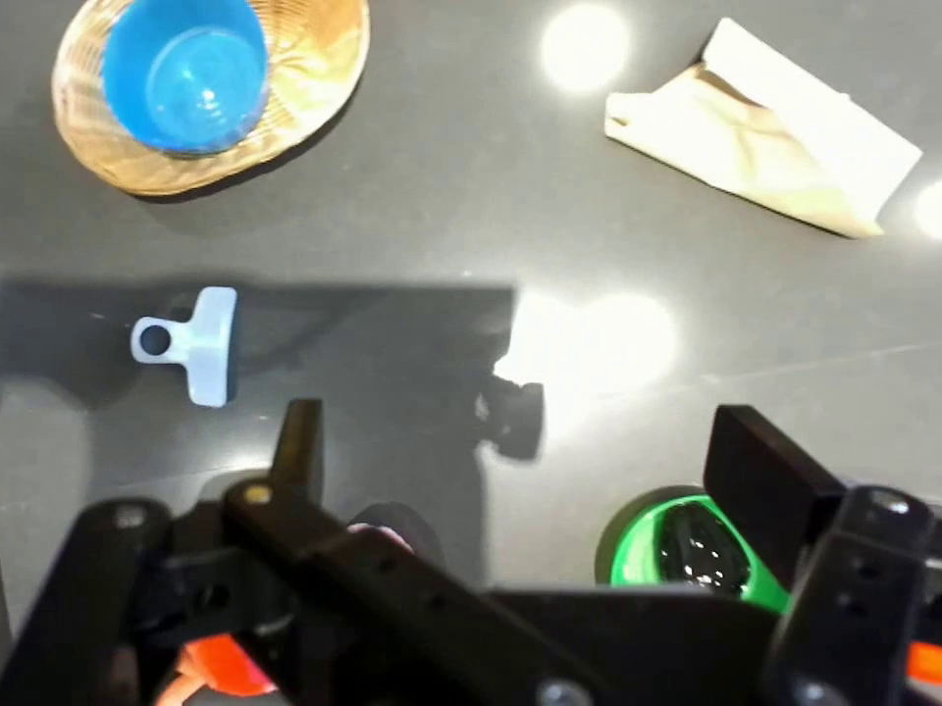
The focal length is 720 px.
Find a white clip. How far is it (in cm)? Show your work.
Location: (204, 344)
Endpoints: (131, 340), (231, 348)
Apparent span = sqrt((231 - 131)^2 + (348 - 340)^2) = 100 px
Actual span ≈ 7.0 cm
Depth = focal length * actual span / apparent span = 720 * 7.0 / 100 = 50.4 cm
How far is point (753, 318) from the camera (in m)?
0.506
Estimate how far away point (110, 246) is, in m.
0.558
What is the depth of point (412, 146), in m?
0.529
